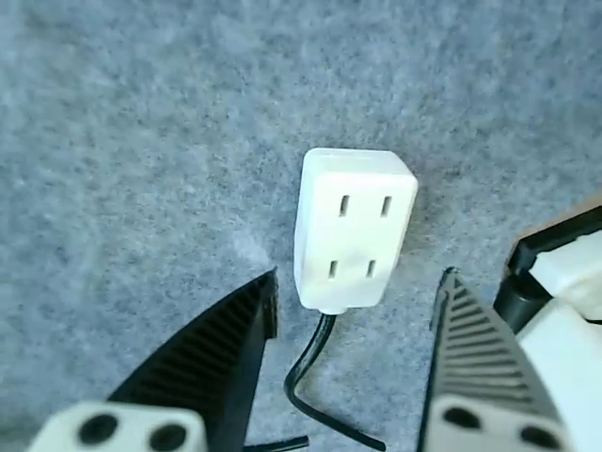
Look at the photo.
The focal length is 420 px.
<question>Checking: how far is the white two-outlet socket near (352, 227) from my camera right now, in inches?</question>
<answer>approximately 4.6in</answer>
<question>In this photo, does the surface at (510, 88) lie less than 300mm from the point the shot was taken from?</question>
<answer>yes</answer>
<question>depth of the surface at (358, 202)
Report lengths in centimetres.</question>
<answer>approximately 11.4cm</answer>
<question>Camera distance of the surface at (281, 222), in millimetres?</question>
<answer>approximately 136mm</answer>
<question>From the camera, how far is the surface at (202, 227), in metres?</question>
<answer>approximately 0.130m</answer>
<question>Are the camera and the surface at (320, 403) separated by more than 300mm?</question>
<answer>no</answer>
